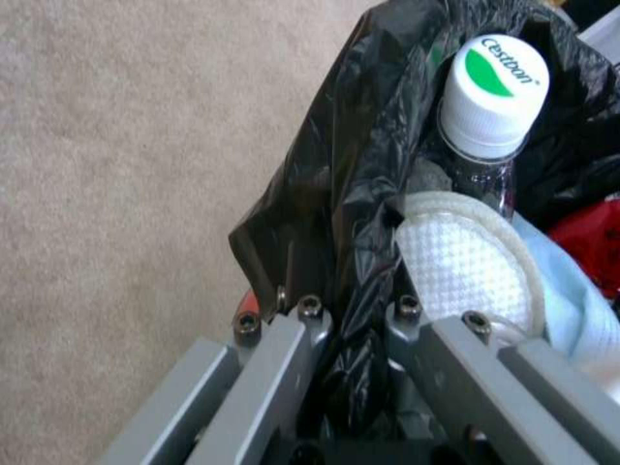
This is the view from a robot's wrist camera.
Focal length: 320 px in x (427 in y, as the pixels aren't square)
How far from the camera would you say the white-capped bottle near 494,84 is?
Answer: 10.0 centimeters
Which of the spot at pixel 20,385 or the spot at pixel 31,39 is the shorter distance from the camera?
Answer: the spot at pixel 20,385
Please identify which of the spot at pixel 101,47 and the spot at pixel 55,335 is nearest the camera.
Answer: the spot at pixel 55,335
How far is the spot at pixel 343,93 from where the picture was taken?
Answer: 10.2 centimeters
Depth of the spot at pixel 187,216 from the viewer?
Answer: 49.9 centimeters
